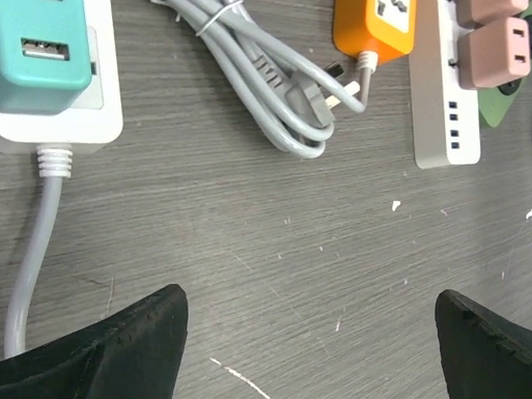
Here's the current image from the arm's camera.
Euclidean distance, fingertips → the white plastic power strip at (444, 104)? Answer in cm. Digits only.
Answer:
24.5
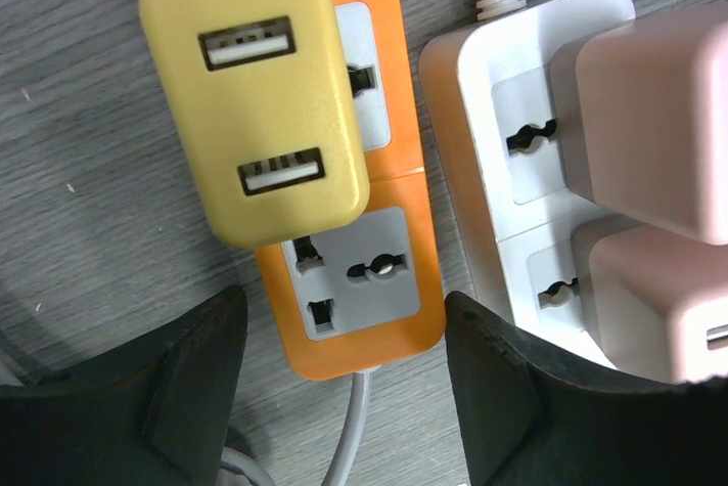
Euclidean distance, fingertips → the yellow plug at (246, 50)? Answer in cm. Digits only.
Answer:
10.2
